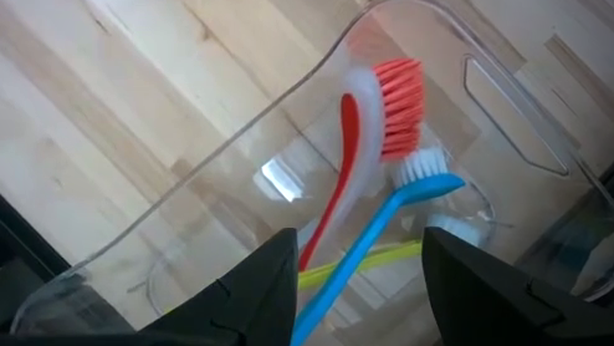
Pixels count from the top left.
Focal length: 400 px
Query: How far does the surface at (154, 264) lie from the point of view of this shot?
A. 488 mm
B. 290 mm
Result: B. 290 mm
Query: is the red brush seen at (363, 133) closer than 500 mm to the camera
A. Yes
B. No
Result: A. Yes
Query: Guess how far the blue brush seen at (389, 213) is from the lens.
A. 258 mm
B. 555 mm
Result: A. 258 mm
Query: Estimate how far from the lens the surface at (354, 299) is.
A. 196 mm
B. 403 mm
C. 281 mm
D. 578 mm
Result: C. 281 mm
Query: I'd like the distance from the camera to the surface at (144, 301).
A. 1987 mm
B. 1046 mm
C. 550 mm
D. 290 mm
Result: D. 290 mm
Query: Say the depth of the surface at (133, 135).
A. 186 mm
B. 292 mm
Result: B. 292 mm
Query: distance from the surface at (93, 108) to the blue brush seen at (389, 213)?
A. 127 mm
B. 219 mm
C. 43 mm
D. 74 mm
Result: B. 219 mm
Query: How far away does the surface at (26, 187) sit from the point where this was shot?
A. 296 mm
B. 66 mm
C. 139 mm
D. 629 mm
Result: A. 296 mm
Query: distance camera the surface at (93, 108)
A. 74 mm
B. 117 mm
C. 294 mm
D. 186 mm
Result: C. 294 mm
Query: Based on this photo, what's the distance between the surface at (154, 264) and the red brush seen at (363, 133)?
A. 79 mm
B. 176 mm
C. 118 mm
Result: B. 176 mm
